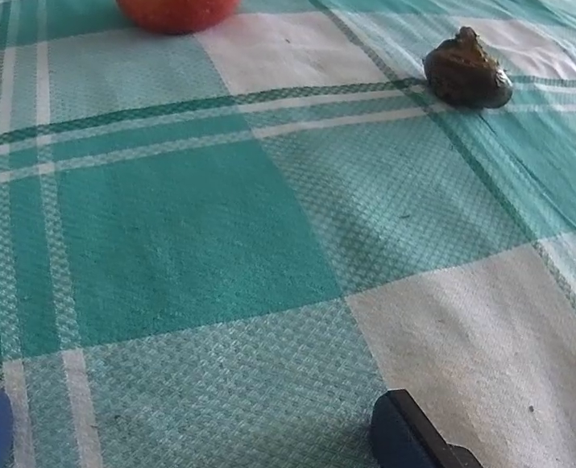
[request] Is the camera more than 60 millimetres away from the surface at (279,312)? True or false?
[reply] true
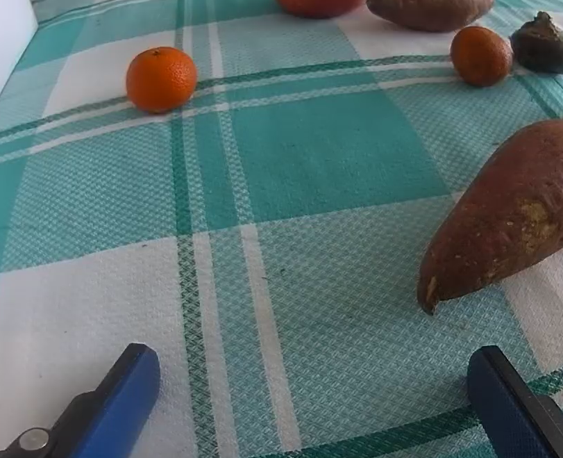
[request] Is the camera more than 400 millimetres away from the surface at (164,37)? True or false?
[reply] false
